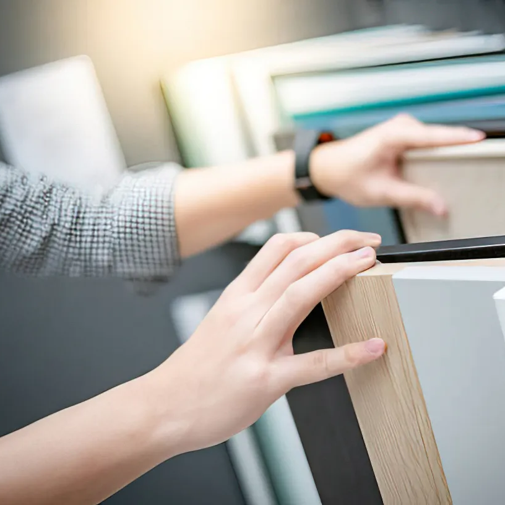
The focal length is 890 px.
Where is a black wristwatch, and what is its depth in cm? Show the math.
Location: (304, 163)
Edges: (306, 200), (309, 129)
Span in pixels = sqrt((309 - 306)**2 + (200 - 129)**2) = 71 px
Physical span ~ 5.5 cm
Depth = focal length * physical span / span in pixels = 890 * 5.5 / 71 = 68.9 cm
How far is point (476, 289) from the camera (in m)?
0.496
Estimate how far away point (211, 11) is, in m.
0.679
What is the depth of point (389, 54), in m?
0.648
